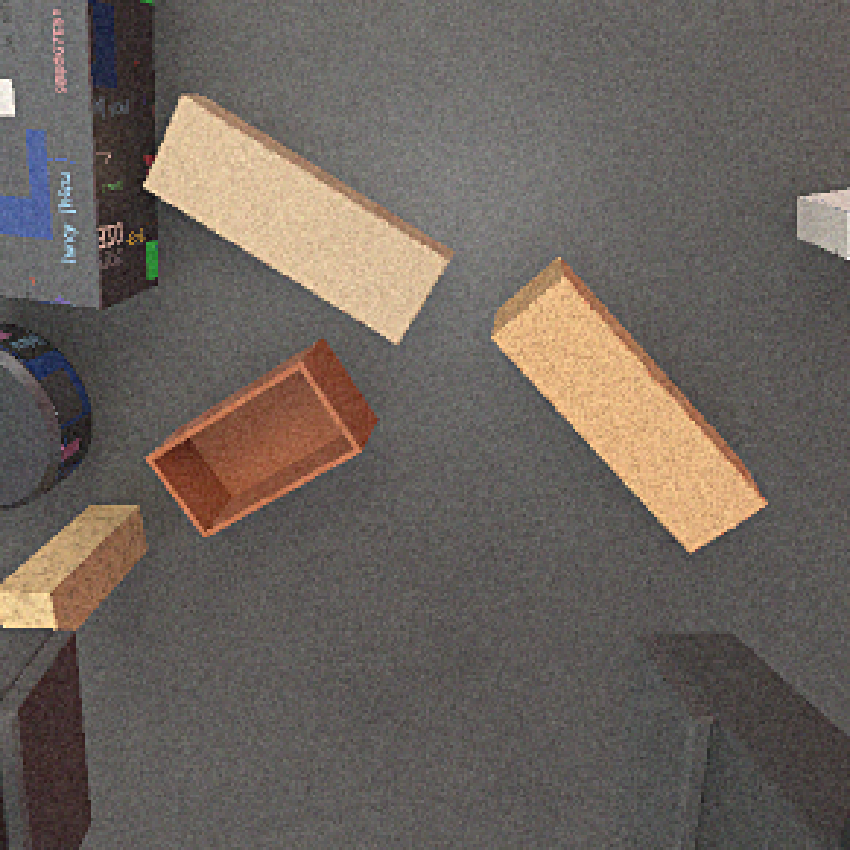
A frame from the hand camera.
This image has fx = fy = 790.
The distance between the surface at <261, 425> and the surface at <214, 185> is 0.109 m.
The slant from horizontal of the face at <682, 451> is 0 deg.
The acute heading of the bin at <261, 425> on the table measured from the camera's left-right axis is 32 deg.
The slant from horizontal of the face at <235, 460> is 0 deg.
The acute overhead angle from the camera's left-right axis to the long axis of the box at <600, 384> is 47 deg.
